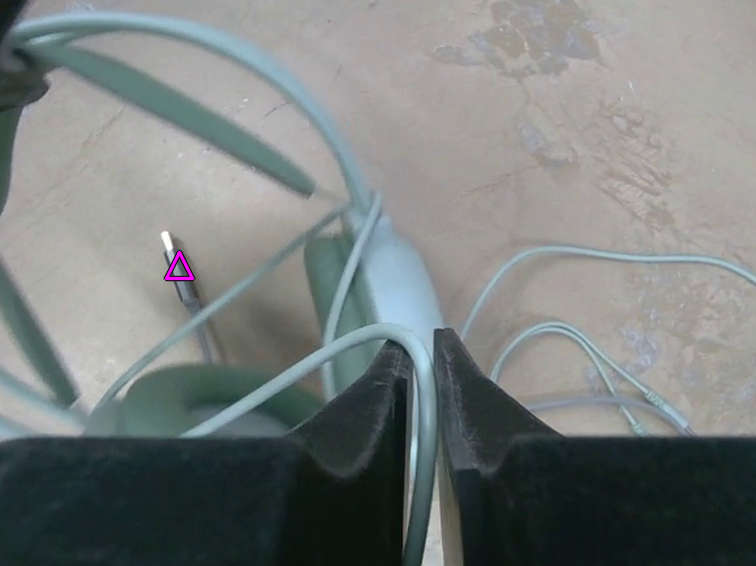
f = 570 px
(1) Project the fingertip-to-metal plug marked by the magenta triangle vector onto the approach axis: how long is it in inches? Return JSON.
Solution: {"value_in": 5.8}
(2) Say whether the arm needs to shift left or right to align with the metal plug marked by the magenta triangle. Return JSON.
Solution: {"value": "left"}
